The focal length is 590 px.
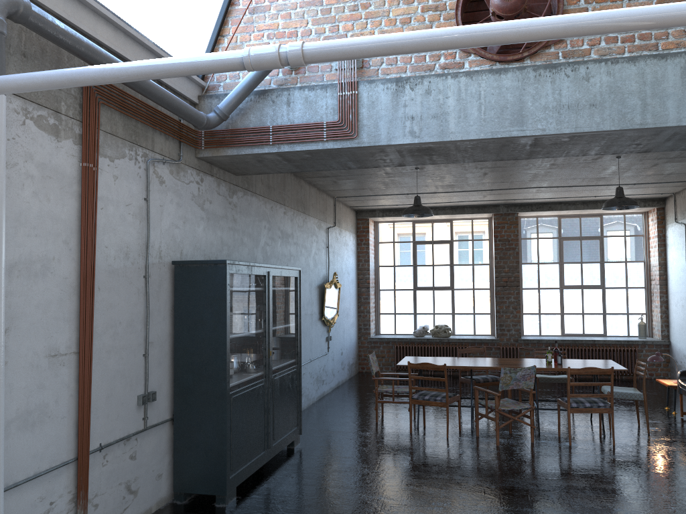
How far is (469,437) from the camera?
796 cm

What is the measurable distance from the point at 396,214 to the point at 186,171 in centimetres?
852

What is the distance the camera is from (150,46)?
5341mm

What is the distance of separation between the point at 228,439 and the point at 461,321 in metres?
9.77

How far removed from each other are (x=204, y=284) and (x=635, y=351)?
416 inches

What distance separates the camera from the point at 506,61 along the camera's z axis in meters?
5.69

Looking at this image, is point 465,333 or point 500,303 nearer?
point 500,303

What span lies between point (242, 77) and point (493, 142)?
273 centimetres

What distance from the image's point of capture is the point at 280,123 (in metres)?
6.12

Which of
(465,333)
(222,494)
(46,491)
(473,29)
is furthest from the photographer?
(465,333)

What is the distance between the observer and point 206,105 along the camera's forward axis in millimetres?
6322

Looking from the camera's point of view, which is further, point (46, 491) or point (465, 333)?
point (465, 333)

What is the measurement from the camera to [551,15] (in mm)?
5886

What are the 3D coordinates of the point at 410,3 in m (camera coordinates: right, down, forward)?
(0.68, -2.56, 5.98)

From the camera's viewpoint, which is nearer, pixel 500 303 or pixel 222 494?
pixel 222 494

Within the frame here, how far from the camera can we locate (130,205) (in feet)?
16.8

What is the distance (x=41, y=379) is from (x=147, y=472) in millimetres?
1690

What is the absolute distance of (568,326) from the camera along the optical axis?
1396cm

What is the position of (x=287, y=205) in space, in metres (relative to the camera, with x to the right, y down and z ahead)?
(-0.87, -0.81, 9.28)

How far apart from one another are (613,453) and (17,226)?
6776mm

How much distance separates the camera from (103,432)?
15.4 feet

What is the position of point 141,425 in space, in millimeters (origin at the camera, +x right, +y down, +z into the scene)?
(-1775, 1486, 5221)

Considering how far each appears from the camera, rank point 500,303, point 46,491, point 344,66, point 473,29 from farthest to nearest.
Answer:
point 500,303 > point 344,66 > point 46,491 > point 473,29
